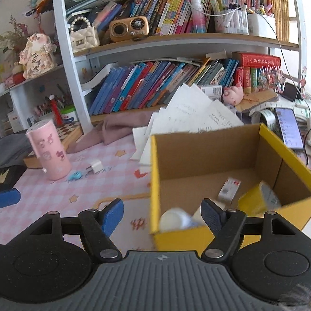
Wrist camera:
How much extra distance from the camera does the spot at pixel 227,62 have compared with the open yellow cardboard box near 154,167?
37.2 cm
Guess how far the pink cylinder near 48,149 is from the lens.
41.4 cm
How far from the camera would you say the small blue clip near 75,176 is?
44.9 cm
Is the chessboard box near 68,134 farther from the camera than the yellow packet near 258,200?
Yes
From the small blue clip near 75,176, how far is the chessboard box near 68,134?
24.2 cm
